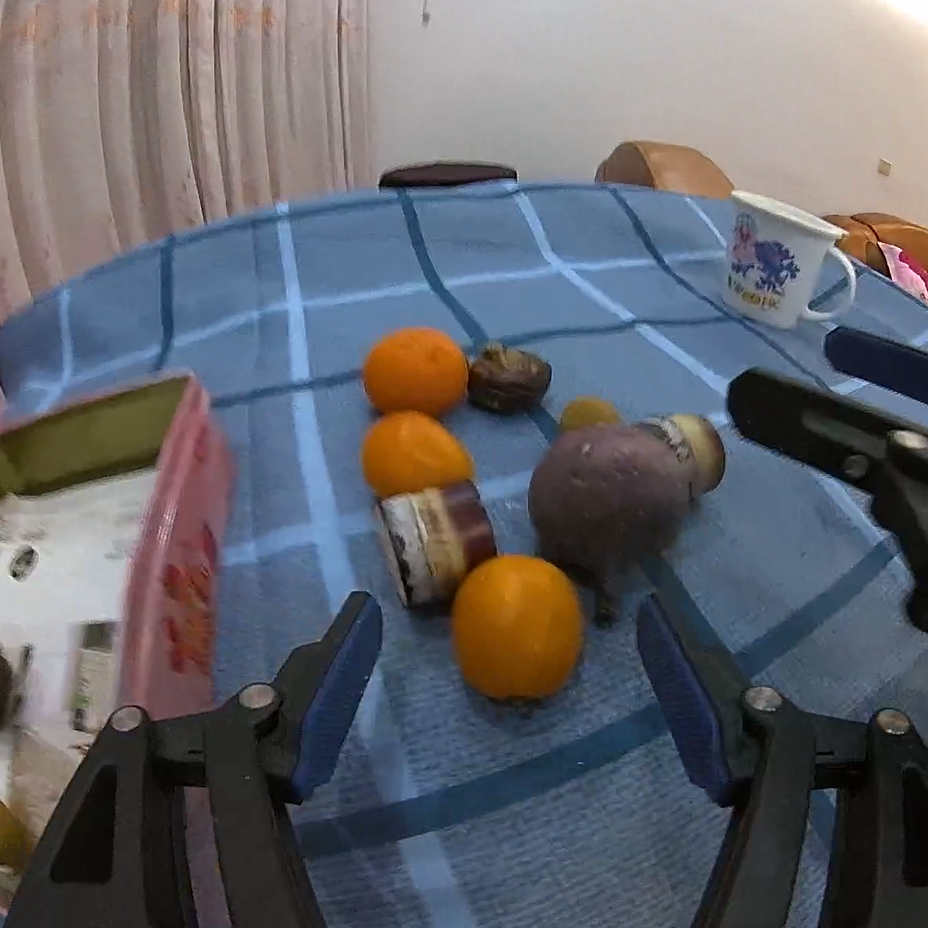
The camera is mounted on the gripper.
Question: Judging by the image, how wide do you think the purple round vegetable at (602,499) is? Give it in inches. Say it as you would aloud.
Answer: two inches

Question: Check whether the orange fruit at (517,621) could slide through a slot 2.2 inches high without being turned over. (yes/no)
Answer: yes

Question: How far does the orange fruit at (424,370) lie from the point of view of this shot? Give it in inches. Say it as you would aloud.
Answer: eight inches

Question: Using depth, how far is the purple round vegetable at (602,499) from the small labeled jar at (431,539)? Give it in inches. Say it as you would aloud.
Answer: two inches

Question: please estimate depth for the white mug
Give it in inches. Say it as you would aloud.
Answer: eleven inches

